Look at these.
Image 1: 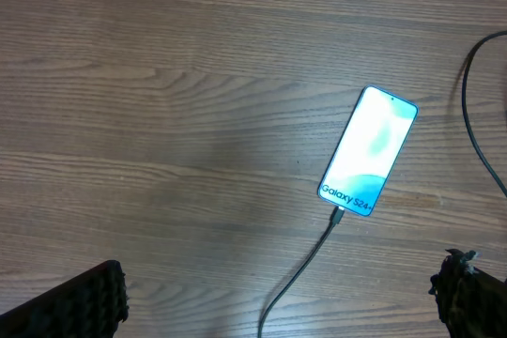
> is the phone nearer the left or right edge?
right
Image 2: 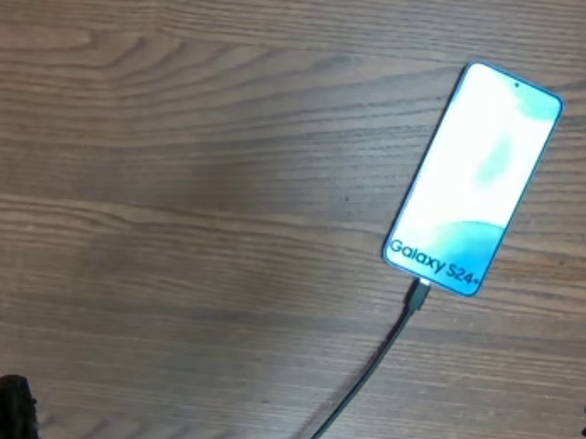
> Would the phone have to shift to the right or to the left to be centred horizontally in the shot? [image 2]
left
